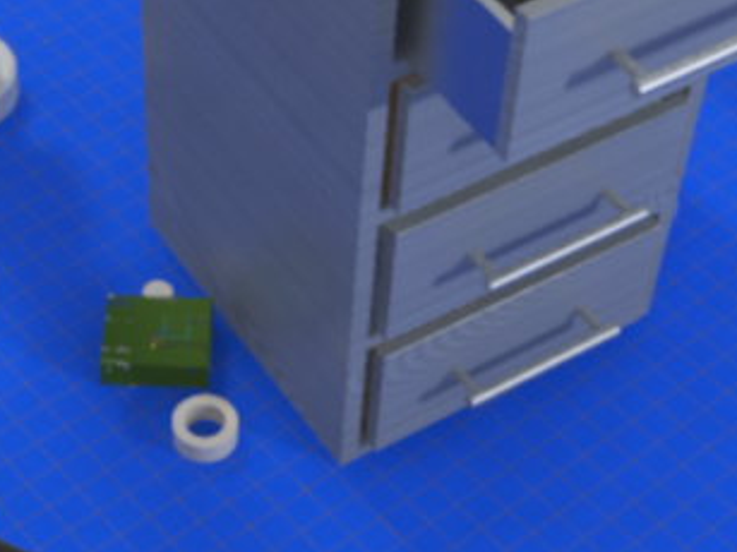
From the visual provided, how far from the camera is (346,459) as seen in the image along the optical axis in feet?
4.76

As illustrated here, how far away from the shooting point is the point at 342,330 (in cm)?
134.7

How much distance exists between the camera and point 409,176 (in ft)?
4.03

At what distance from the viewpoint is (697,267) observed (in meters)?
1.61

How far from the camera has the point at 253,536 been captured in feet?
4.61

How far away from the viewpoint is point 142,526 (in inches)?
55.34

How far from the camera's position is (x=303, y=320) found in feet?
4.59

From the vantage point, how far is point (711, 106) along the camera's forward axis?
1.74m
